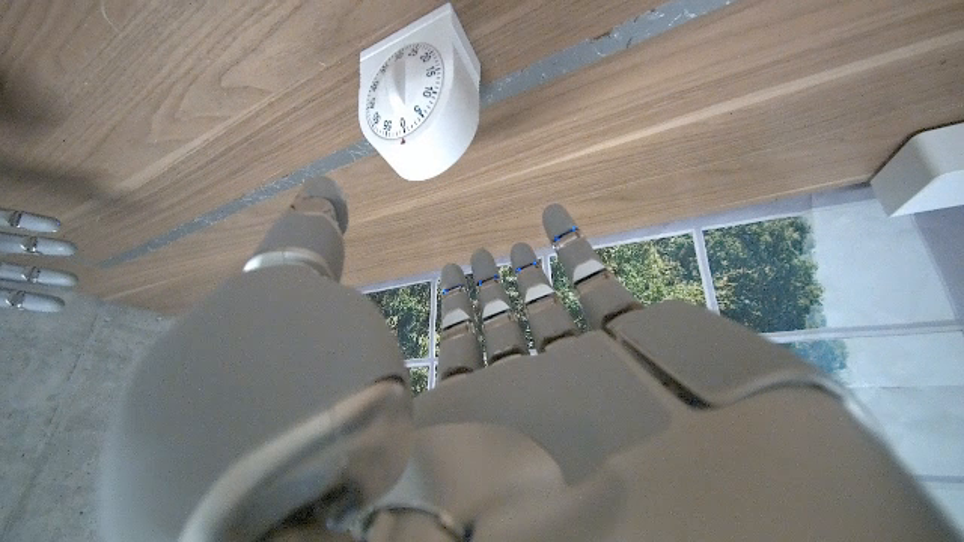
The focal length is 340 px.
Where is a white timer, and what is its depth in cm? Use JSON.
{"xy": [419, 65], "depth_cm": 21.9}
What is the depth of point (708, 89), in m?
0.278
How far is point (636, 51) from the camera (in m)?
0.252
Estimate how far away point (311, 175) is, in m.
0.378
